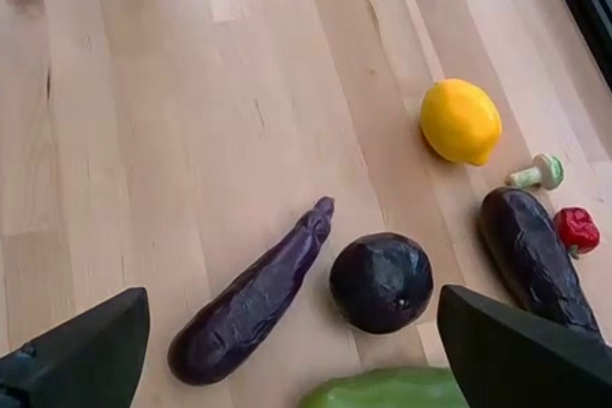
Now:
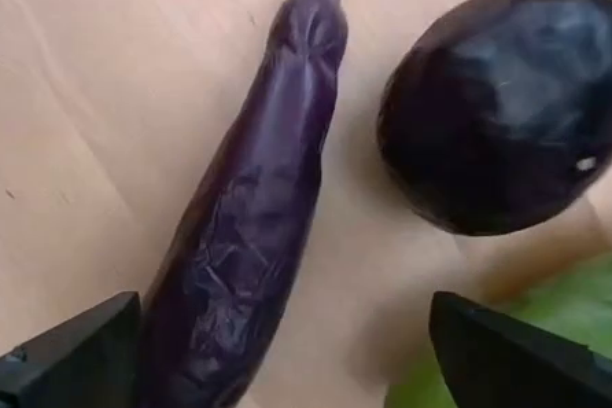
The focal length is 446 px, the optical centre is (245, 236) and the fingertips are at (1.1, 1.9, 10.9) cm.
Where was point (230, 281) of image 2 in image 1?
[250, 308]
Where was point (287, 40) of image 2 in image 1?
[305, 224]
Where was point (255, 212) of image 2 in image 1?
[270, 284]
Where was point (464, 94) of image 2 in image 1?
[365, 262]
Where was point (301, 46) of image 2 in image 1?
[310, 227]
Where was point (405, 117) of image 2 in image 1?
[341, 265]
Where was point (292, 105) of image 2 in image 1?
[299, 248]
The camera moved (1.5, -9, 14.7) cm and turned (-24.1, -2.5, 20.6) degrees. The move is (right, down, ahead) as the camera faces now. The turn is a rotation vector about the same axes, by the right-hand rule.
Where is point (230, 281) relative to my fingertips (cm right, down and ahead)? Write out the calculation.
Match in image 1: (250, 308)
Lens distortion: small
Without the rotation = (250, 308) rotated by (24.1, 2.5, -20.6) degrees = (261, 111)
Shift in y = 111 - 281 = -170 px
Pixels from centre = 111 - 236 = -125 px
Depth = (focal length · move down - pixels from centre · move ahead) / shift = (446 · (-9) - (-125) · 14.7) / (-170) = (-4014 - (-1837.5)) / (-170) = -2176.5 / (-170) = 12.8 cm
Right of the camera = (x - centre x) · depth / focal length = (230 - 245) · 12.8 / 446 = -0.4 cm
Down from the camera = (y - centre y) · depth / focal length = (281 - 236) · 12.8 / 446 = 1.3 cm
Offset = (right, down, depth) - fingertips = (-0.4, 1.3, 12.8) - (1.1, 1.9, 10.9) = (-1.5, -0.6, 1.9) cm
Between the fingers? no
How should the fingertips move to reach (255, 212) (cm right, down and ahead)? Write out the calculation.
Match in image 1: (270, 284)
Lens distortion: small
Without the rotation = (270, 284) rotated by (24.1, 2.5, -20.6) degrees = (272, 79)
Shift in y = 79 - 212 = -133 px
Pixels from centre = 79 - 236 = -157 px
Depth = (focal length · move down - pixels from centre · move ahead) / shift = (446 · (-9) - (-157) · 14.7) / (-133) = (-4014 - (-2307.9)) / (-133) = -1706.1 / (-133) = 12.8 cm
Right of the camera = (x - centre x) · depth / focal length = (255 - 245) · 12.8 / 446 = 0.3 cm
Down from the camera = (y - centre y) · depth / focal length = (212 - 236) · 12.8 / 446 = -0.7 cm
Offset = (right, down, depth) - fingertips = (0.3, -0.7, 12.8) - (1.1, 1.9, 10.9) = (-0.8, -2.6, 1.9) cm
Between the fingers? no
